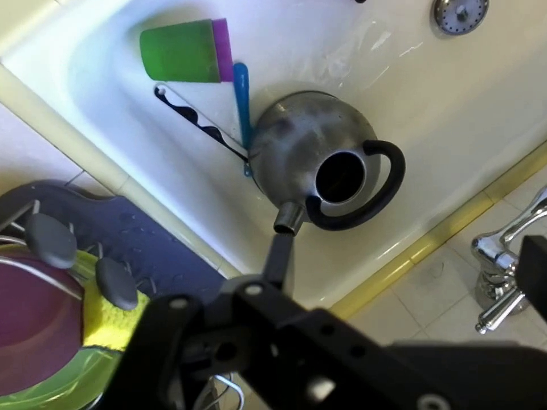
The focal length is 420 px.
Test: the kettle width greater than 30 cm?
No
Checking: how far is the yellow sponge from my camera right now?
About 30.4 cm.
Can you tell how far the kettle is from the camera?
Roughly 55.8 cm from the viewpoint.
